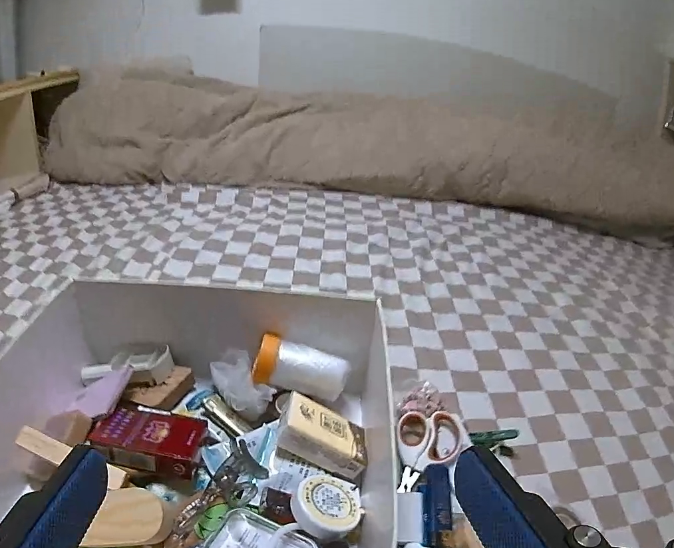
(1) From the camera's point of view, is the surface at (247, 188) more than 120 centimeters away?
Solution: No
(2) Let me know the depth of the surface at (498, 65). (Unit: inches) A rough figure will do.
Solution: 42 inches
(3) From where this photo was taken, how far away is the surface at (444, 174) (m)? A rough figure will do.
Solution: 0.90 meters
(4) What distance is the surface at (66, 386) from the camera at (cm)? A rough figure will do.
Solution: 34 centimeters
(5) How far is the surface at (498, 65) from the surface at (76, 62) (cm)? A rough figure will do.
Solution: 135 centimeters
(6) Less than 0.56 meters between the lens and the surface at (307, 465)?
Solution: Yes
